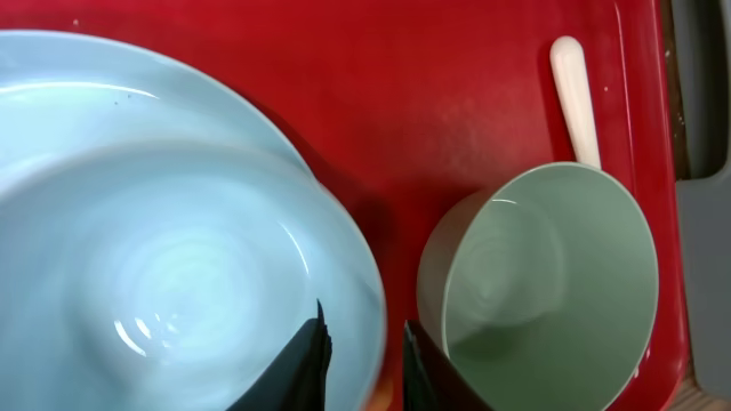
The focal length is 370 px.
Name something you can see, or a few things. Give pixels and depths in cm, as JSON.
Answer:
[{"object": "light blue plate", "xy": [127, 69], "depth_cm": 12.6}, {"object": "small light blue bowl", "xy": [173, 287], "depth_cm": 14.5}]

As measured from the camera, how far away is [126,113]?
0.434 feet

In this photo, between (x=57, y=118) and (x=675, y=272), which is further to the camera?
(x=675, y=272)

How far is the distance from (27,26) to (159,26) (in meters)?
0.04

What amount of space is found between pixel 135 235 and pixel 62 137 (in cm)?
4.2

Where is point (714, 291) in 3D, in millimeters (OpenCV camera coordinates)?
(232, 56, 244)

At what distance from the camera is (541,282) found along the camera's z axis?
208 millimetres

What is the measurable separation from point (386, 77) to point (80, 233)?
14.1 centimetres

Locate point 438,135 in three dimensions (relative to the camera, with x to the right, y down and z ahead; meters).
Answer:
(0.036, -0.036, 0.187)

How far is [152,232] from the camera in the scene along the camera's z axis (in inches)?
5.59

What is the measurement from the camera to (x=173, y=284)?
0.477 ft

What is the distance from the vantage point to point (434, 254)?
167mm

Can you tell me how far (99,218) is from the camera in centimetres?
13.6

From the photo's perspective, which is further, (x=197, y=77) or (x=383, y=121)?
(x=383, y=121)

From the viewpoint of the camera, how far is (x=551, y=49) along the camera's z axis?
7.99 inches

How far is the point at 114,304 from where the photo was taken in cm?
14.0

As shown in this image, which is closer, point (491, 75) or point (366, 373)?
point (366, 373)

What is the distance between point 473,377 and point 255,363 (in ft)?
0.35
